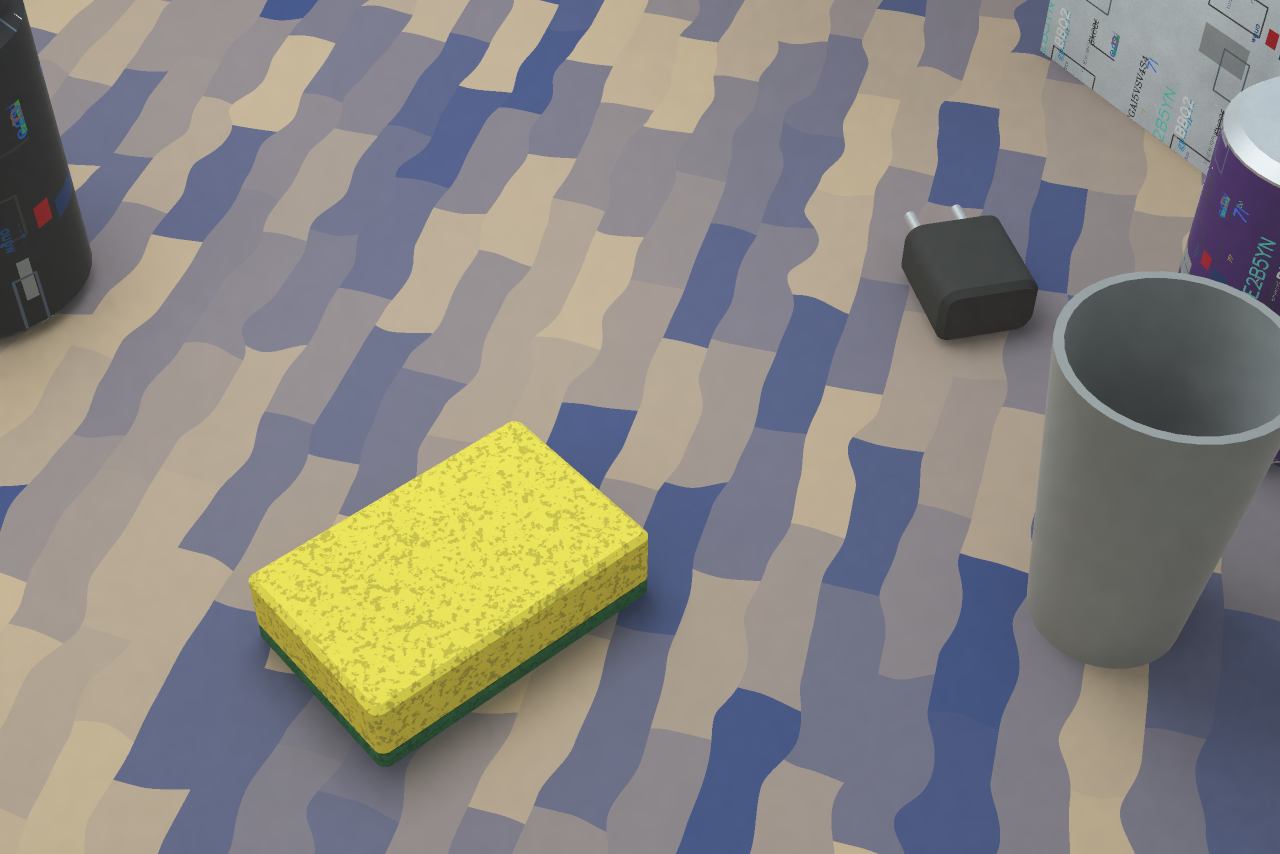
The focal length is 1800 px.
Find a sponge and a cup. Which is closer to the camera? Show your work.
Sponge: at (449, 589), depth: about 54.8 cm
Cup: at (1138, 483), depth: about 49.6 cm
Compare the depths: 49.6 < 54.8
Answer: cup
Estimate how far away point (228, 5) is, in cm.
82.5
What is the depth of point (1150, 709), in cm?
55.5
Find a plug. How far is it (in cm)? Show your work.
Pixel: (967, 275)
Endpoints: (941, 222), (997, 331)
Size in the image = sqrt((997 - 941)^2 + (331 - 222)^2) = 123 px
Actual size: about 4.7 cm
Depth = focal length * actual size / size in the image = 1800 * 4.7 / 123 = 68.8 cm
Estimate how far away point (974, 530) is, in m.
0.605
